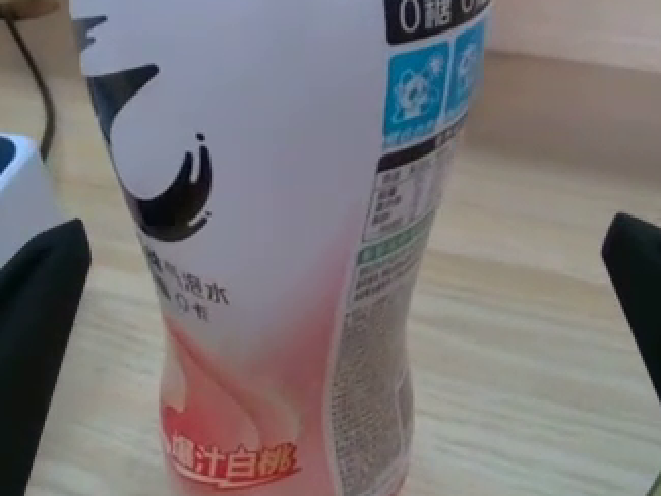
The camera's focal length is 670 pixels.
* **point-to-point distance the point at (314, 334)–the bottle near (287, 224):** 2.8 centimetres.
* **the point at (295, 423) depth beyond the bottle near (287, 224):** 3.8 centimetres.
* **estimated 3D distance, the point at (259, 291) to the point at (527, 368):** 16.8 centimetres.
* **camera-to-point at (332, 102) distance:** 8.8 centimetres.
